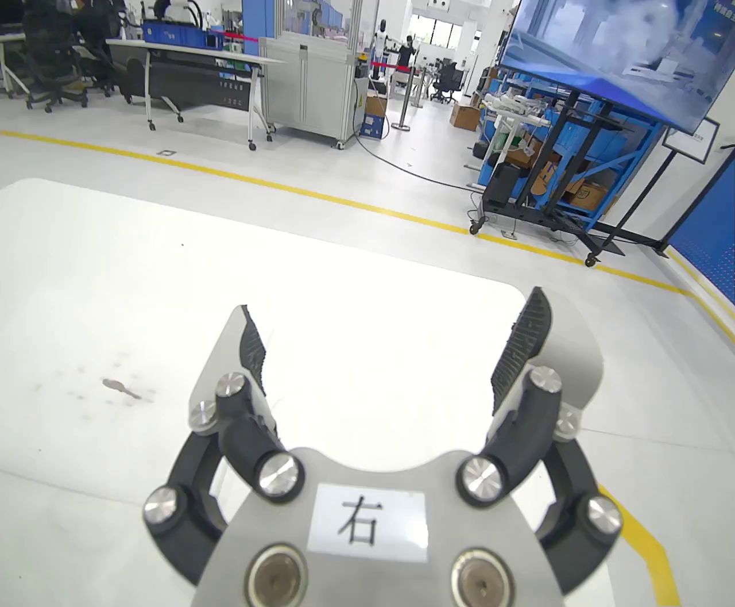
Prompt: Please report the distance between the lens and pixel column 397, row 125. (Unit: m)
Response: 4.28

Prompt: Please report the distance between the lens and pixel column 266, row 161. (Unit: m)
Response: 2.46

Prompt: Please report the distance between the lens and pixel column 490, row 38. (Unit: m)
Response: 5.26

Prompt: Please report the distance between the lens and pixel column 165, row 27. (Unit: m)
Response: 2.03

Prompt: Please report the distance between the lens and pixel column 623, row 38. (Unit: m)
Response: 1.41

Prompt: Please report the distance between the lens and pixel column 436, row 221. (Unit: m)
Response: 2.24

Prompt: depth of pixel column 638, row 353
(Unit: m)
Response: 1.46

Prompt: Can you measure pixel column 638, row 353 to pixel column 490, row 38, in m?
Response: 6.71

